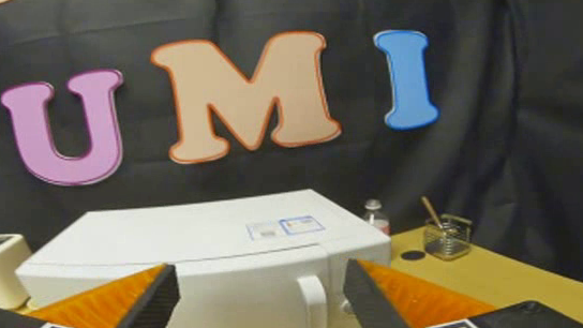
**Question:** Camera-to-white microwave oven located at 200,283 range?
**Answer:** 12.9 inches

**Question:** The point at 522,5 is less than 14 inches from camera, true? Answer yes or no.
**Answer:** no

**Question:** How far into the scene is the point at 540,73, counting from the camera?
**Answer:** 29.1 inches

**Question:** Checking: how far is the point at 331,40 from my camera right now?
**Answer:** 27.3 inches

